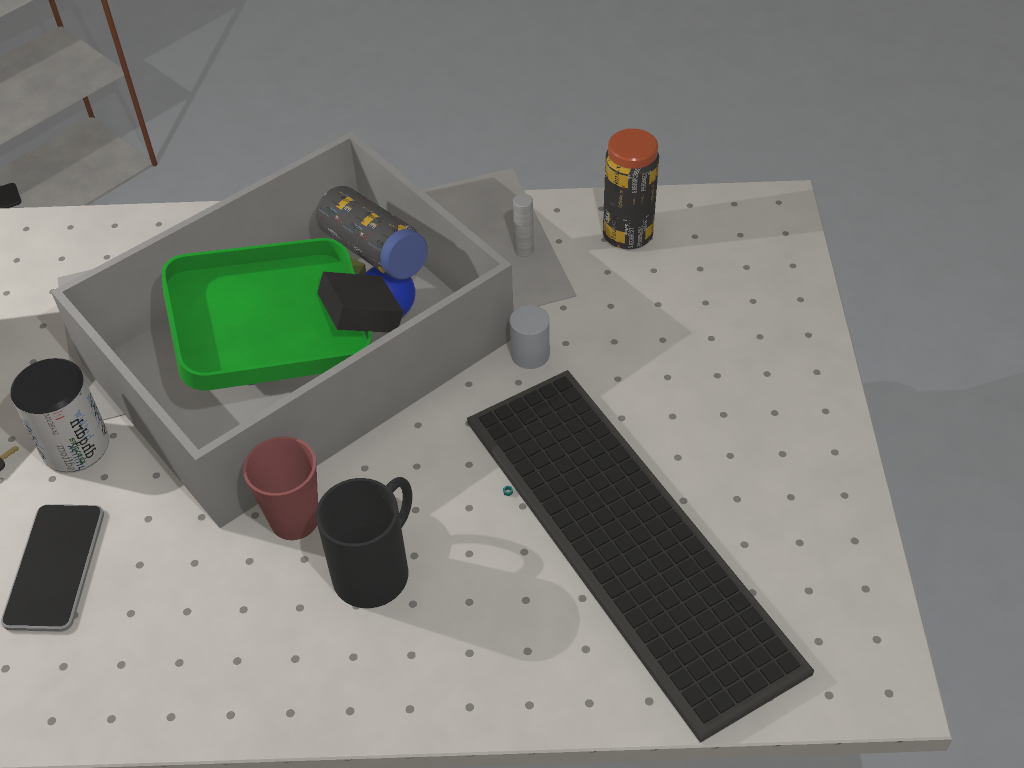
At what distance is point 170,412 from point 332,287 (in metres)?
0.24

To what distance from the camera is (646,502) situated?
52.98 inches

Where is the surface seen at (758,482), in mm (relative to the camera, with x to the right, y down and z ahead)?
(260, 104, 1375)

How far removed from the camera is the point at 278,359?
1.39m

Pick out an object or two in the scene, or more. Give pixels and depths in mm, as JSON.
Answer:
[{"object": "jar", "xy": [630, 188], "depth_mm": 1517}, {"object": "can", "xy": [60, 414], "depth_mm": 1331}]

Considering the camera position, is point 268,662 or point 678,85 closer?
point 268,662

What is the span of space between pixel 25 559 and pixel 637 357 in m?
0.69

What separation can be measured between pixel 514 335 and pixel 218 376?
327 millimetres

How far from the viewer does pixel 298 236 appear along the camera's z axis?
160.4cm

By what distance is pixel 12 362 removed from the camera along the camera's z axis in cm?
151.0

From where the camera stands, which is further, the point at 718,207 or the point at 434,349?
the point at 718,207

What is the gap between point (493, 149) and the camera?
2903 millimetres

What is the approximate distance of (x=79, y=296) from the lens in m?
1.43

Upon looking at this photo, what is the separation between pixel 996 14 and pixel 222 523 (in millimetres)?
2568

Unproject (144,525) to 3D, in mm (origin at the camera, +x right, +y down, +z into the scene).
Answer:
(-383, 148, 1361)

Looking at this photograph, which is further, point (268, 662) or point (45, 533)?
point (45, 533)

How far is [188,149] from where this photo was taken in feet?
9.61

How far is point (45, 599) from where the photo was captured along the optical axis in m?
1.30
